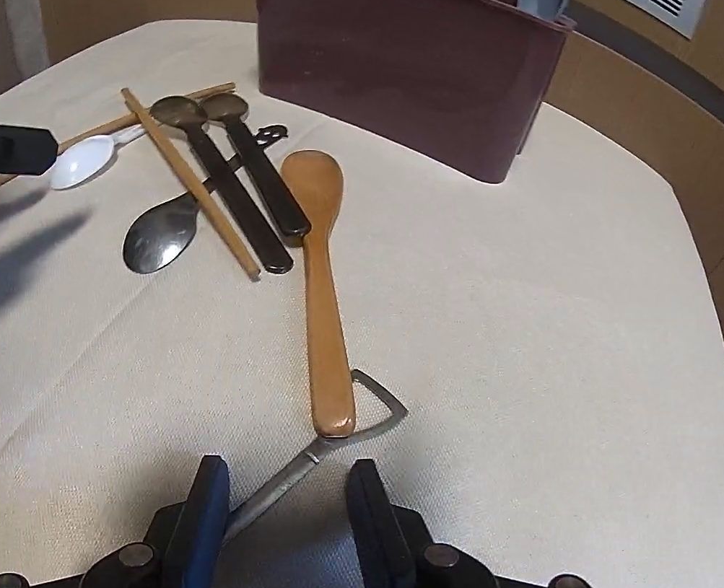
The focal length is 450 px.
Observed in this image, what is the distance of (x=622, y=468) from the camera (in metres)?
0.140

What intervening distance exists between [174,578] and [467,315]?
5.51 inches

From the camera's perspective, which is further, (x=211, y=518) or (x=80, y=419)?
(x=80, y=419)

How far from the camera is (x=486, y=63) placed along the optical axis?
0.656ft

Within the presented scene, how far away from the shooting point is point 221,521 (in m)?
0.091

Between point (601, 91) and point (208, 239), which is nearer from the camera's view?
point (208, 239)

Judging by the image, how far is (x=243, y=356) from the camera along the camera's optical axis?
5.57 inches

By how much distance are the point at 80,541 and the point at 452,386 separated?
0.129m

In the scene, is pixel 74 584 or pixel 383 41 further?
pixel 383 41

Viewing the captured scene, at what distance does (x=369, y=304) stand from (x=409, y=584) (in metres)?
0.110

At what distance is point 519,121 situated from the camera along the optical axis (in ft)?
0.713

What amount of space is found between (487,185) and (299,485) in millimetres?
196

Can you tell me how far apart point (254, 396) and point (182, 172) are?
0.123 m

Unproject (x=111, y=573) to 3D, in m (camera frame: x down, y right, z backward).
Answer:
(0.049, -0.044, -0.058)

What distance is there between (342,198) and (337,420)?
4.46 inches

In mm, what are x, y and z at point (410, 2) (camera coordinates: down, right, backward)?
(-153, 32, -196)

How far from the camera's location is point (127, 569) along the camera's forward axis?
60mm

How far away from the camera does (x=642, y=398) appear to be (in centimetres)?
16.5

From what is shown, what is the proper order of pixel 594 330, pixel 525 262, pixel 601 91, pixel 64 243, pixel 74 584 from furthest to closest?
pixel 601 91 → pixel 525 262 → pixel 594 330 → pixel 64 243 → pixel 74 584

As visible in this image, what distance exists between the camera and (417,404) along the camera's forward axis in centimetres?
14.2

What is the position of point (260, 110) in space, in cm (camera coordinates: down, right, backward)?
(-12.0, -6.0, -26.4)

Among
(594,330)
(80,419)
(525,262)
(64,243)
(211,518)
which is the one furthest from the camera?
(525,262)

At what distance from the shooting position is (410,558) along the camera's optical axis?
75 millimetres
